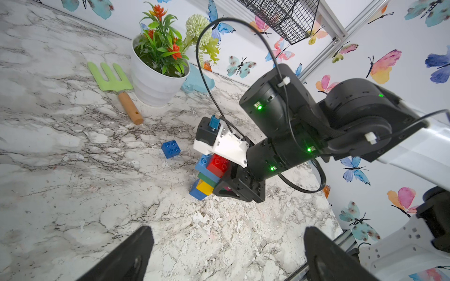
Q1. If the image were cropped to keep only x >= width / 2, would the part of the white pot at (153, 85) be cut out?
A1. Yes

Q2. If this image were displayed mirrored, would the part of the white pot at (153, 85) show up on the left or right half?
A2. Right

